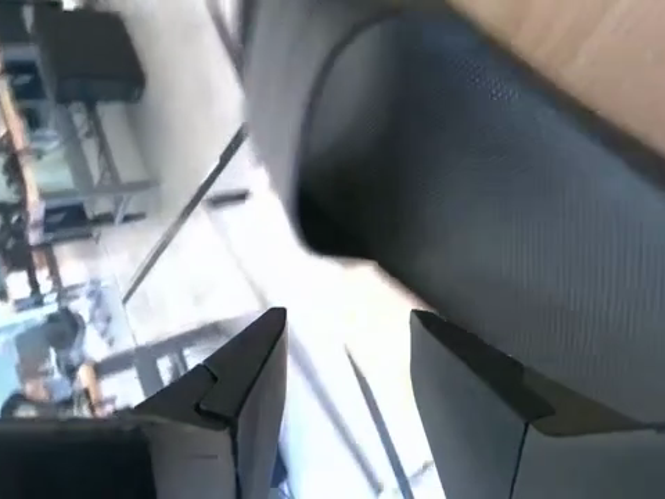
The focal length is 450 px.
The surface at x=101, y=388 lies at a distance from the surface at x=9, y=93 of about 1.95 m.
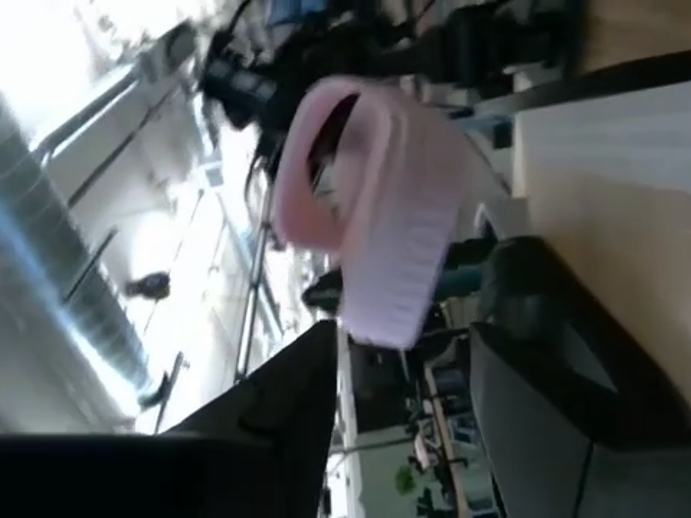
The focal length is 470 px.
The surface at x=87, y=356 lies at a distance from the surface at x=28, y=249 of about 0.67 m.
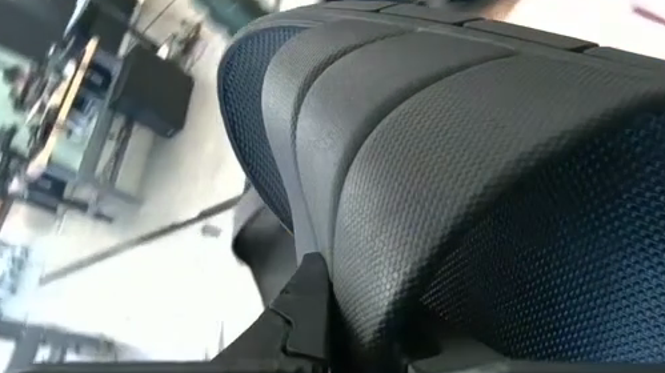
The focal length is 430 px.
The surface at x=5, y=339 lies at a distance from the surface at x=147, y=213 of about 1.18 m.
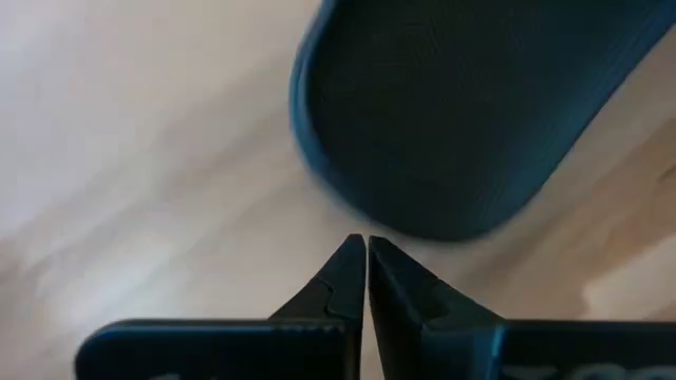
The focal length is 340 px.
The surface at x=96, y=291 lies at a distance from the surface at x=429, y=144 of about 0.13 m.
